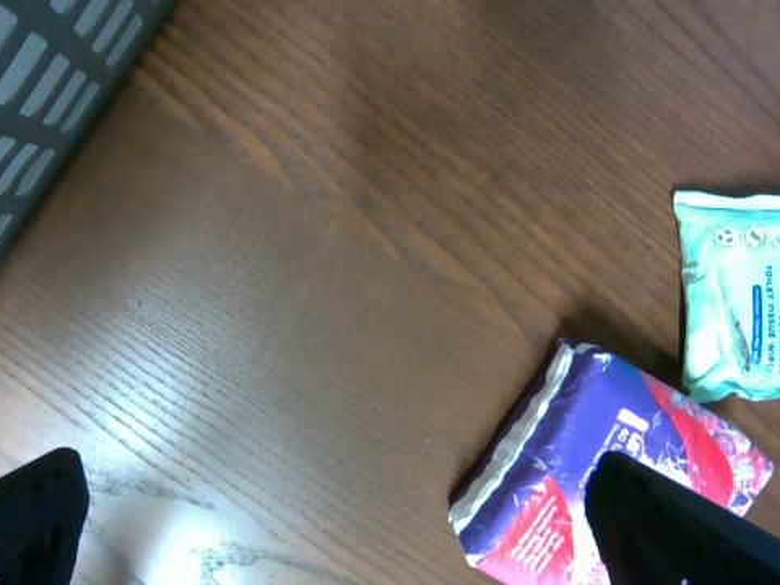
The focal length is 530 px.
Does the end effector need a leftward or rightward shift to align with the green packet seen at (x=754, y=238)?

right

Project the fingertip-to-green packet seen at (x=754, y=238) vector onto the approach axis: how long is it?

8.5 inches

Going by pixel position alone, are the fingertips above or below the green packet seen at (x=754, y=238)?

below

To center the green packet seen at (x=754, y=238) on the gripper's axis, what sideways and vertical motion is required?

right: 9.6 inches, down: 1.3 inches

